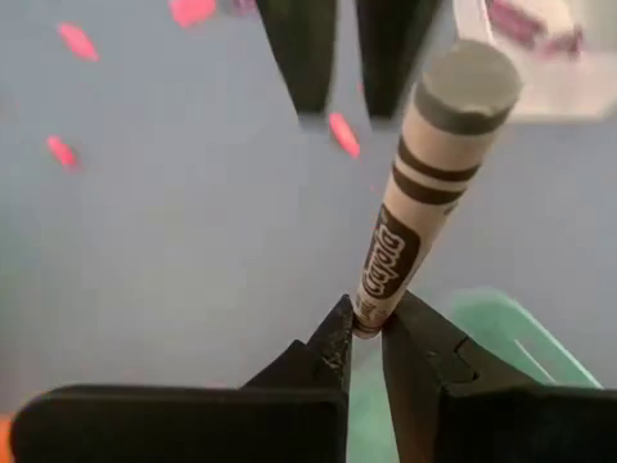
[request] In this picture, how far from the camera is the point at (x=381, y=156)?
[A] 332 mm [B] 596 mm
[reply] A
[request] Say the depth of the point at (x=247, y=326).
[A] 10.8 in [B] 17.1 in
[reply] A
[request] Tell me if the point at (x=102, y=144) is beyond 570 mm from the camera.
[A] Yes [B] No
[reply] B
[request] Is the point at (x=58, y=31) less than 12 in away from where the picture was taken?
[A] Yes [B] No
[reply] B
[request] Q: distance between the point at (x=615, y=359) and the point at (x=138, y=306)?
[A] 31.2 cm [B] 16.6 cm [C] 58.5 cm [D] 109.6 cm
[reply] A
